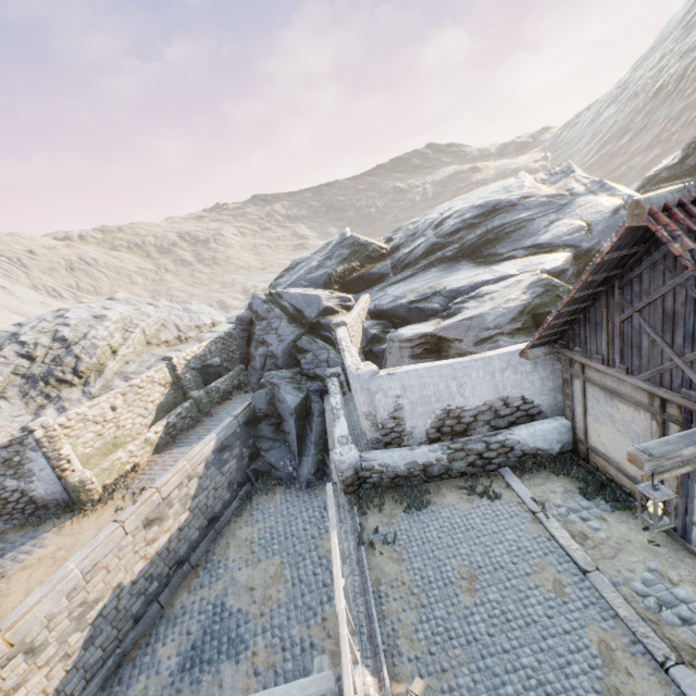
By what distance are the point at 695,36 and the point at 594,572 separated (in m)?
119

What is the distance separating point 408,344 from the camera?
535 inches

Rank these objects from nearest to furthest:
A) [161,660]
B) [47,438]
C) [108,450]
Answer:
[161,660] → [47,438] → [108,450]

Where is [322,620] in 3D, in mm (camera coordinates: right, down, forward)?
(-719, 7669, 9797)

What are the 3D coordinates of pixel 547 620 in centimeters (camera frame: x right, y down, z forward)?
(323, 440, 562)

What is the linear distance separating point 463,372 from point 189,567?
12.0 meters

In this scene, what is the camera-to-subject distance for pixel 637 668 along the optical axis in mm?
4832

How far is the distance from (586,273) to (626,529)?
5.09 metres

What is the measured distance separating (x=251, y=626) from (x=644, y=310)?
12.3m

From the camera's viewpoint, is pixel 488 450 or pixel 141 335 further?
pixel 141 335

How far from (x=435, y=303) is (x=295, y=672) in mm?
13854

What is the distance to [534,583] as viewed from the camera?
6195 mm

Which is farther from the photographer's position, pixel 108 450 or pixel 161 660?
pixel 108 450

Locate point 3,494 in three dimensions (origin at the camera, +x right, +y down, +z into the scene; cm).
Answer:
(-1175, 499, 1188)

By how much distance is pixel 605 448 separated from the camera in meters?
7.48

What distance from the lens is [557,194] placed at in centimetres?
1964

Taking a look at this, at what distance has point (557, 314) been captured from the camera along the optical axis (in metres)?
6.43

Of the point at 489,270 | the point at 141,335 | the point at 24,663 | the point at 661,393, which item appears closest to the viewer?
the point at 661,393

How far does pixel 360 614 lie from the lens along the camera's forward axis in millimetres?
6387

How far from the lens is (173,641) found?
1032 centimetres

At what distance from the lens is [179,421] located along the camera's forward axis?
52.8 ft

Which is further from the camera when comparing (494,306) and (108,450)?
(108,450)

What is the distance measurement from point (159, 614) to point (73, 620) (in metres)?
2.70
